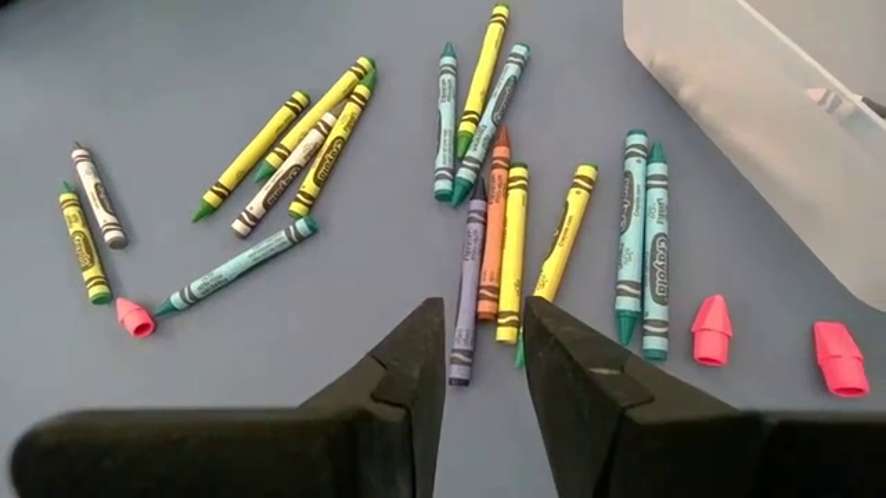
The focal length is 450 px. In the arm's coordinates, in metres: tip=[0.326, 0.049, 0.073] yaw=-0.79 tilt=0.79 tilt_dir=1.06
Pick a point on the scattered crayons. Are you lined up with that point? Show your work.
Scattered crayons: pixel (494, 249)
Where the gripper would land, going straight down: (521, 364)
Gap right in the image ≈ -0.008 m
Gap up in the image ≈ 0.047 m
Image right, in the arm's axes = (cos(yaw), sin(yaw)) = (cos(-0.79), sin(-0.79)) = (0.704, -0.710)
Image up, in the arm's axes = (-sin(yaw), cos(yaw)) = (0.710, 0.704)
Move = gap right * image right + gap up * image up = -0.008 * (0.704, -0.710) + 0.047 * (0.710, 0.704) = (0.028, 0.039) m
Goal = tip + move = (0.326, 0.049) + (0.028, 0.039) = (0.354, 0.088) m
Length of the move = sqrt(0.028^2 + 0.039^2) = 0.048 m
Lined up (within 0.02 m)? 0.048 >= 0.02, so no
